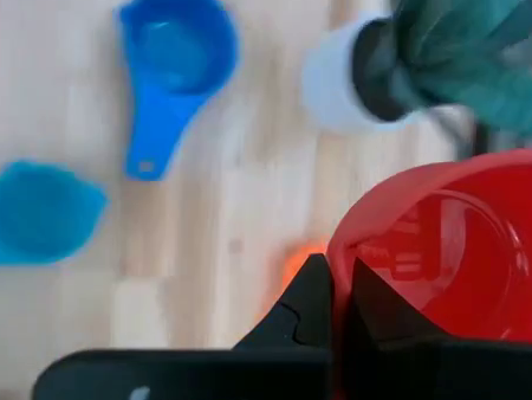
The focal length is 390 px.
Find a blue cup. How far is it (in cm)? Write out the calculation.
Position in the image: (179, 32)
Edge pixels: (132, 87), (225, 83)
Apparent size = √((225 − 132)² + (87 − 83)²) = 93 px
Real size ≈ 6.8 cm
Depth = focal length × real size ÷ apparent size = 390 × 6.8 ÷ 93 = 28.5 cm
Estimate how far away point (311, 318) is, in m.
0.069
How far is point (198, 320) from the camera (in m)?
0.355
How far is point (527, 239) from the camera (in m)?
0.128
